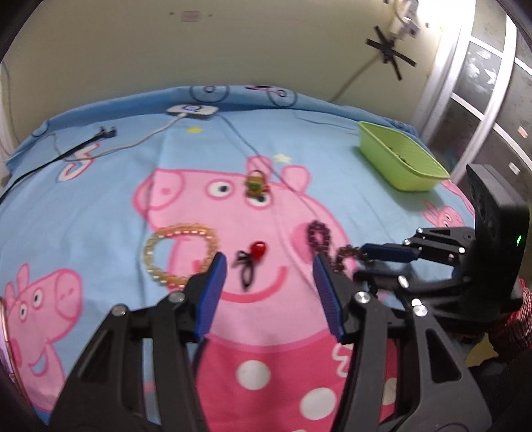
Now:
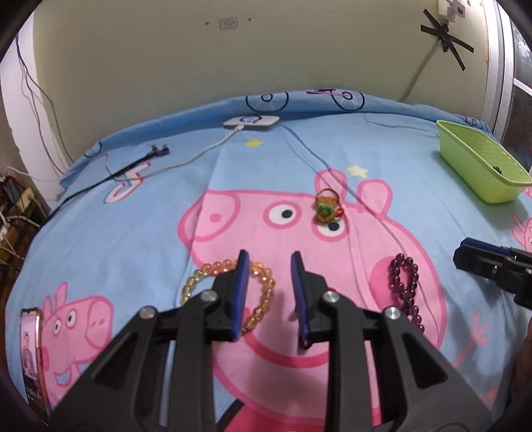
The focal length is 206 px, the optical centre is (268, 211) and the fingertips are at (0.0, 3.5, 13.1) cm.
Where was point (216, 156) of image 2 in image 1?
[161, 139]
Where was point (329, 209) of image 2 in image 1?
[258, 186]
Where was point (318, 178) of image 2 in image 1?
[248, 162]
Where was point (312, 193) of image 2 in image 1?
[243, 173]
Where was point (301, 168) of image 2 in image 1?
[234, 153]
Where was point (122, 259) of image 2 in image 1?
[83, 232]
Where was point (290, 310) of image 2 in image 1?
[232, 259]
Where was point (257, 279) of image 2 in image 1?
[203, 238]
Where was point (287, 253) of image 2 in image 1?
[226, 218]
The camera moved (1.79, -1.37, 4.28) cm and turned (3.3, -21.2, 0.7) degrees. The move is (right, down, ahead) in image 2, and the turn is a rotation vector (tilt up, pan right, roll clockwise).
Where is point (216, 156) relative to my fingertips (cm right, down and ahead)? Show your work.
In image 1: (161, 139)
Lens distortion: too large to triangulate
Depth ~ 27.1 cm
Right of the camera ~ -7.2 cm
Down from the camera ~ -7.6 cm
Offset = (right, down, depth) - fingertips = (-7.2, -7.6, 27.1) - (0.0, 3.5, 13.1) = (-7.2, -11.1, 14.0) cm
If I closed now, would that point be between the fingertips? no
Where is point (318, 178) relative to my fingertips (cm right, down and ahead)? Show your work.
In image 1: (248, 162)
Lens distortion: small
Without the rotation = (248, 162) rotated by (-3.3, 21.2, -0.7) degrees = (325, 173)
Parallax in x = 325 - 318 = 7 px, too small to triangulate
Depth ~ 21.4 cm
Right of the camera = (x - centre x) * depth / focal length = (318 - 268) * 21.4 / 206 = 5.2 cm
Down from the camera = (y - centre y) * depth / focal length = (178 - 211) * 21.4 / 206 = -3.4 cm
Offset = (right, down, depth) - fingertips = (5.2, -3.4, 21.4) - (0.0, 3.5, 13.1) = (5.2, -6.9, 8.3) cm
If I closed now, would that point be between the fingertips? no
